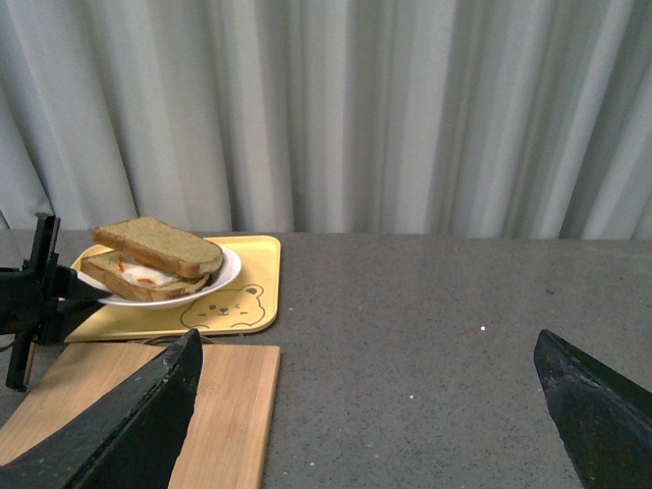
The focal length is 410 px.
Query: how far forward along the gripper's axis is the plate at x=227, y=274 relative to the finger tips
I need it in centimetres.
Result: 36.3 centimetres
Query: The plate, left or right of the fingertips, and how much? I need it in centimetres.
Result: 13.8 centimetres to the left
